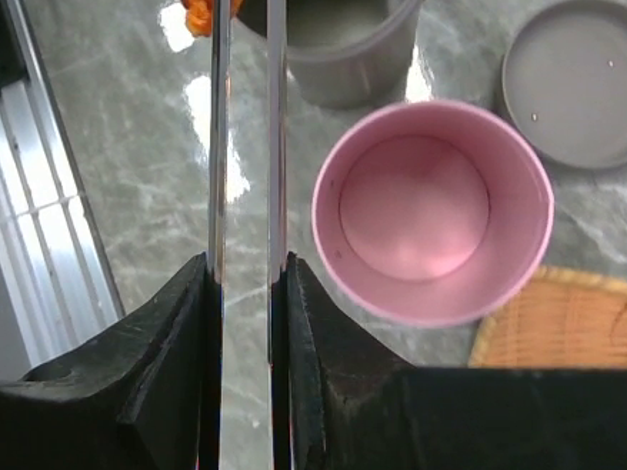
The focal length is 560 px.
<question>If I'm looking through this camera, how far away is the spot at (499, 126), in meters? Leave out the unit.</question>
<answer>0.253</answer>
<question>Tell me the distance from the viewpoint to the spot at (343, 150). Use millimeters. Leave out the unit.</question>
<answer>279</answer>
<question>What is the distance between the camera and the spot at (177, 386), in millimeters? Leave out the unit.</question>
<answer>97</answer>
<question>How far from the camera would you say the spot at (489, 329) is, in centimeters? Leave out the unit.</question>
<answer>37.9</answer>
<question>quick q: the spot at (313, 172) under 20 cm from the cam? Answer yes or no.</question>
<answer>no</answer>
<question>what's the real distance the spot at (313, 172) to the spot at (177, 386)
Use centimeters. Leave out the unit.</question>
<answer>33.2</answer>
